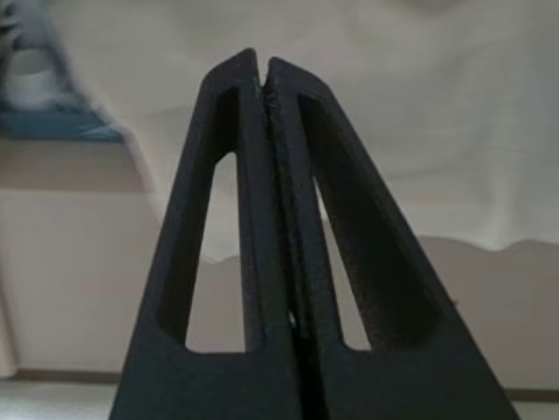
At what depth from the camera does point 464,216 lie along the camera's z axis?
994mm

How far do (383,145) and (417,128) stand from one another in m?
0.04

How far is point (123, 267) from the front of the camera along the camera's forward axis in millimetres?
1060

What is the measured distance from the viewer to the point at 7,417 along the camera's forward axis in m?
1.21

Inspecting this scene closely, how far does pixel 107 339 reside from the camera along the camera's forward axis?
3.823ft

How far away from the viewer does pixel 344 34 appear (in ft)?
3.06

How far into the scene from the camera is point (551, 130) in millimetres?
976

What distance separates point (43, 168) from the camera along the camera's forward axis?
3.225 feet

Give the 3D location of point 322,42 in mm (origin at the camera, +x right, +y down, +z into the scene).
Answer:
(45, -180, 937)

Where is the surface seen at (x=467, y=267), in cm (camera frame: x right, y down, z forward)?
(21.7, 6.4, 107.3)

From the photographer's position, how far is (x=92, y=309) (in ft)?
3.68

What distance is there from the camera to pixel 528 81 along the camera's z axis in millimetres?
949

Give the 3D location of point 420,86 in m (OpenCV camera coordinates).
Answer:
(0.149, -0.135, 0.956)
